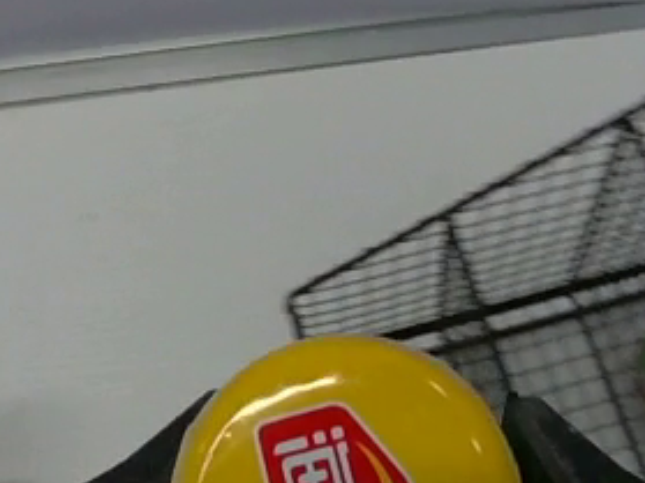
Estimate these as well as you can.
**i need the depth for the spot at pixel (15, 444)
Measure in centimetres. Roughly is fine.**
About 51 centimetres from the camera.

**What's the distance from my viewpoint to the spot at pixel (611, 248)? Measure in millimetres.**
That's 524 millimetres.

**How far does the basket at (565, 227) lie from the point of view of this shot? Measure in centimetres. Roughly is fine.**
The basket at (565, 227) sits about 54 centimetres away.

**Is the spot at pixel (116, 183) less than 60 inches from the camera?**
Yes.

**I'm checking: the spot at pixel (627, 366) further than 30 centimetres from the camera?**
Yes.

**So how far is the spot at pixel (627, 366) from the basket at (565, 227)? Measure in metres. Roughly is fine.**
Estimated: 0.09 metres.

